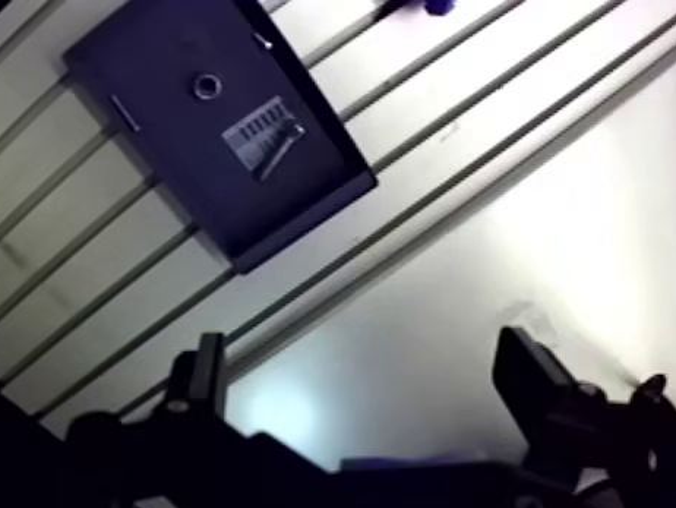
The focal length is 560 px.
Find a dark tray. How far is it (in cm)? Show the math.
Location: (170, 43)
Edges: (157, 171), (296, 56)
Apparent size = √((296 - 157)² + (171 - 56)²) = 180 px
Actual size ≈ 12.7 cm
Depth = focal length · actual size / apparent size = 560 · 12.7 / 180 = 39.5 cm
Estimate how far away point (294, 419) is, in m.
0.53
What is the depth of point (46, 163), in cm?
39.6
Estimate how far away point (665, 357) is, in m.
0.57
